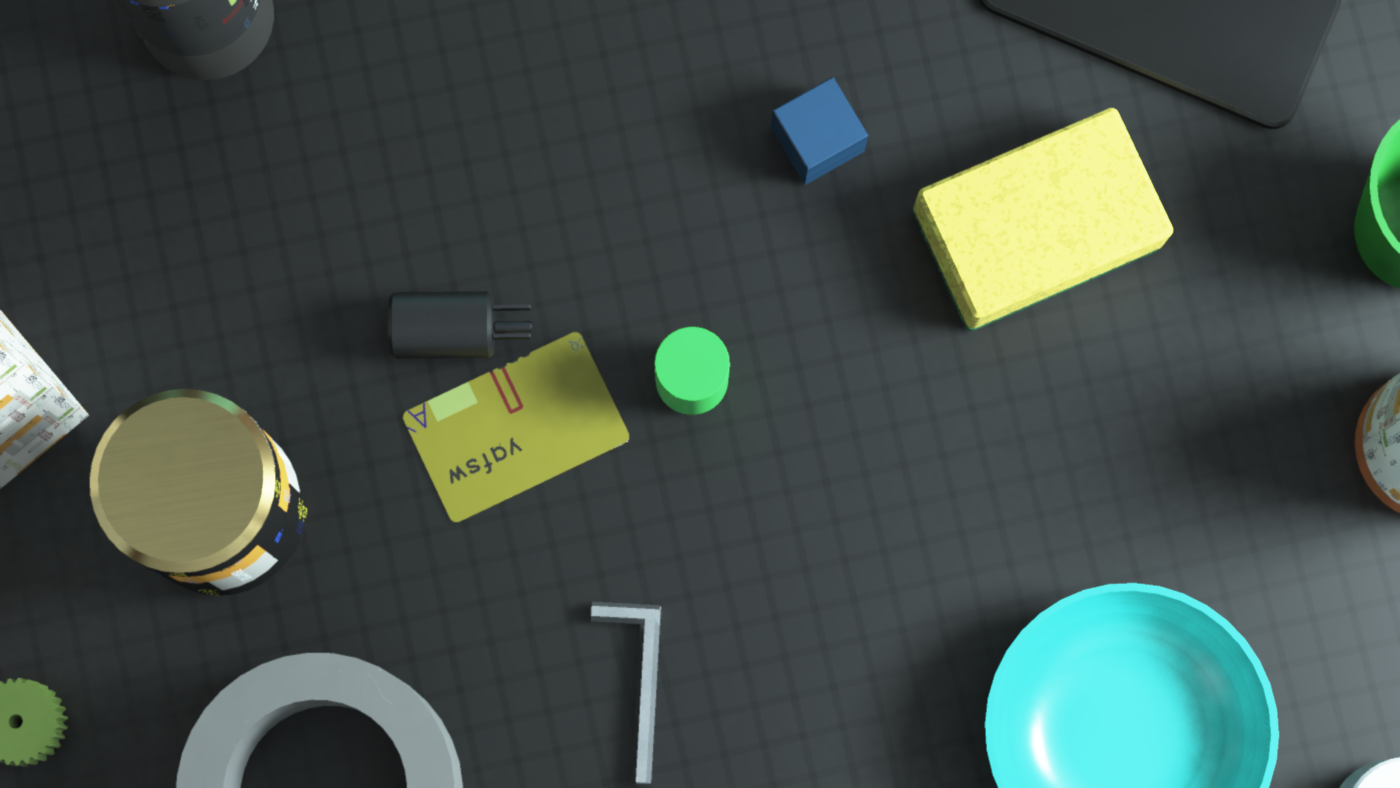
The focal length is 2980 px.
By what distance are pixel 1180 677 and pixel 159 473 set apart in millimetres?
442

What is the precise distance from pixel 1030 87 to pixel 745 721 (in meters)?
0.309

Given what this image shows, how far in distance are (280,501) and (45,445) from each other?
0.141 metres

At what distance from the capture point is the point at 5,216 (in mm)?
1315

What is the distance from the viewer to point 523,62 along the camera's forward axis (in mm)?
1327

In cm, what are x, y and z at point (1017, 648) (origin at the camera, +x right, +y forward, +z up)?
(13.3, 125.3, -10.7)

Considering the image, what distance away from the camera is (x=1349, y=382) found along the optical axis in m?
1.307

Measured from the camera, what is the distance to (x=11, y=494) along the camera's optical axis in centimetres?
129.6

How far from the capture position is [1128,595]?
1.264 m

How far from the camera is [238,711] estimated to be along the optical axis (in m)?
1.234

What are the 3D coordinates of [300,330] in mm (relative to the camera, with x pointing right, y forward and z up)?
(-175, 1308, 28)

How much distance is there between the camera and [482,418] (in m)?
1.301

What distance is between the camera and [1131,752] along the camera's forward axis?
1.277m

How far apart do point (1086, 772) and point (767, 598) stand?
0.155 m
